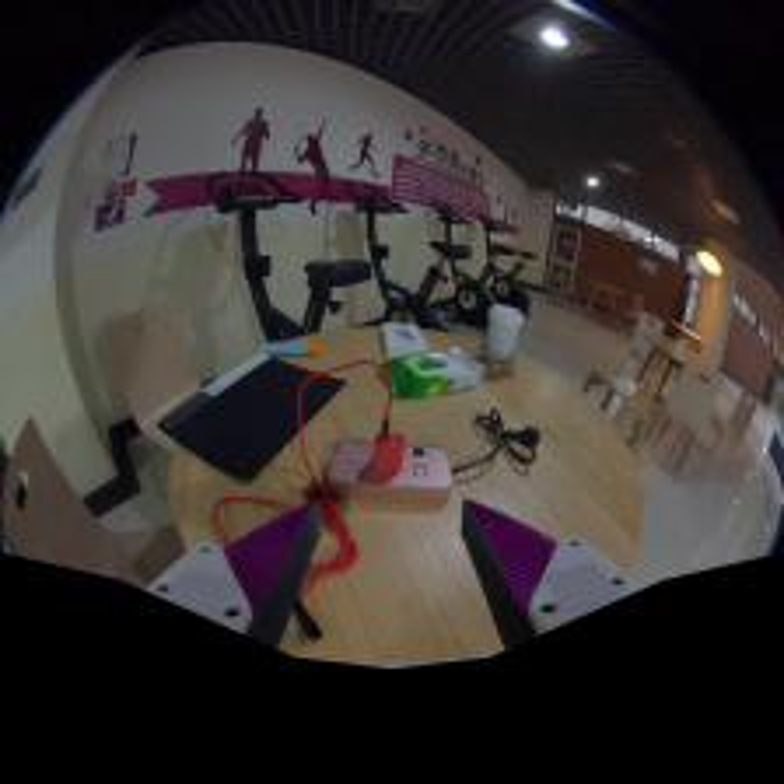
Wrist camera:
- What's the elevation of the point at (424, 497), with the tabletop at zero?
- 15mm
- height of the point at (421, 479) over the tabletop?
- 32mm
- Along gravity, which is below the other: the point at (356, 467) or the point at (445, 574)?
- The point at (445, 574)
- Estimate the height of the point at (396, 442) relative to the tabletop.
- 75mm
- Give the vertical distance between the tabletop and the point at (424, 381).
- 34mm
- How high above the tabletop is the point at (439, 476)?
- 32mm
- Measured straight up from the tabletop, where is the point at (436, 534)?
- 0mm
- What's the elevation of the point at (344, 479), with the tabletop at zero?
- 31mm
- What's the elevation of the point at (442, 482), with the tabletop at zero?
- 31mm
